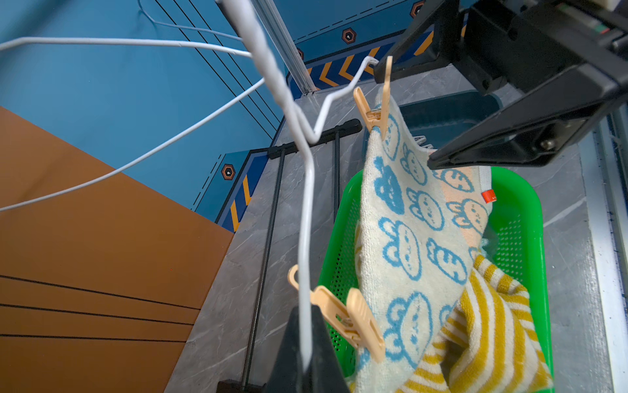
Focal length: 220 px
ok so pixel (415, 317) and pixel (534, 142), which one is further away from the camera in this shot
Pixel (415, 317)
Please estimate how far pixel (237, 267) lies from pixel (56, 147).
Around 41.3 centimeters
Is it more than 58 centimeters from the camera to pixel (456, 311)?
No
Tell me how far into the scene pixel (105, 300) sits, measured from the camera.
Around 42.4 centimeters
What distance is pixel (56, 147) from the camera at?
Around 36.1 centimeters
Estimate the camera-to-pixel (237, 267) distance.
Around 59.5 centimeters
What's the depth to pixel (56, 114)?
Around 36.0 centimeters
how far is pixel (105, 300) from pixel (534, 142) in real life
Around 64.7 centimeters
